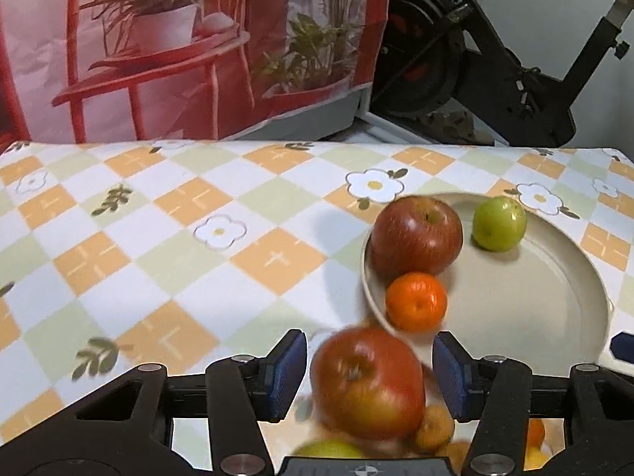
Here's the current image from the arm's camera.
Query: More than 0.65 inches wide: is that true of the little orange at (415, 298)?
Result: Yes
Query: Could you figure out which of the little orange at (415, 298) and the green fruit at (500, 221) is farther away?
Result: The green fruit
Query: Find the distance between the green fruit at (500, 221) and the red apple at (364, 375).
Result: 7.4 inches
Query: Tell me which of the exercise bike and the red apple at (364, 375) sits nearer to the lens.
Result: The red apple
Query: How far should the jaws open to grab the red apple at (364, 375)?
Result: 2.2 inches
